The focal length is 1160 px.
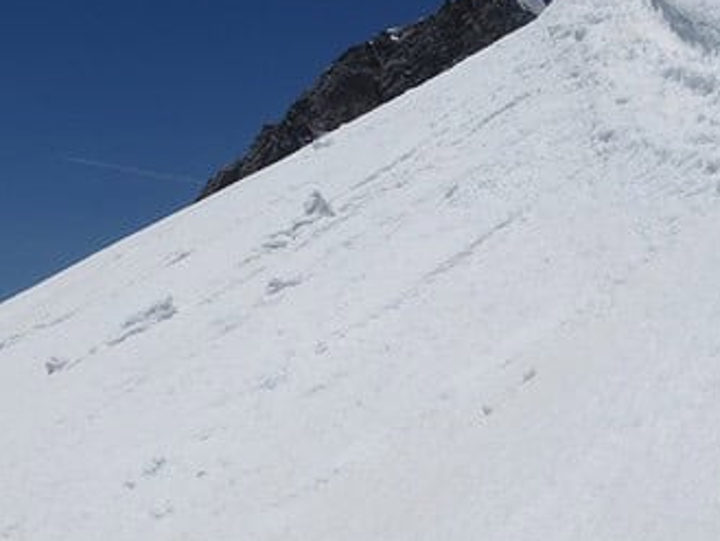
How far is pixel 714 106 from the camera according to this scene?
24.8 m

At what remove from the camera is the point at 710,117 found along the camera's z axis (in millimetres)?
24516

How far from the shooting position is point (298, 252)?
113 ft

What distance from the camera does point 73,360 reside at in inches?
1393

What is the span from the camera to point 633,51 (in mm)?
31901

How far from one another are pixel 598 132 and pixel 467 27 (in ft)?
132

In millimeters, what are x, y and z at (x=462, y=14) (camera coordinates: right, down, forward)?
(6033, -14853, 68723)

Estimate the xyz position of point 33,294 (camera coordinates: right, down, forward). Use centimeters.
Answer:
(-1355, 107, 5060)

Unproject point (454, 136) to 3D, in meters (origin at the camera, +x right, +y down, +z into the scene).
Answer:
(2.96, -4.18, 36.81)

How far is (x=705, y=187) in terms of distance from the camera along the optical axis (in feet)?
72.3

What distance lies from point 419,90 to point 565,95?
14.4 metres

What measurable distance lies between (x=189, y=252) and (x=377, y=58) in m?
37.0

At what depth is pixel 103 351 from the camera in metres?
34.8

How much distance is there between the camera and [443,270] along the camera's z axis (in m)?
27.4

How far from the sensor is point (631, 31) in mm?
33383
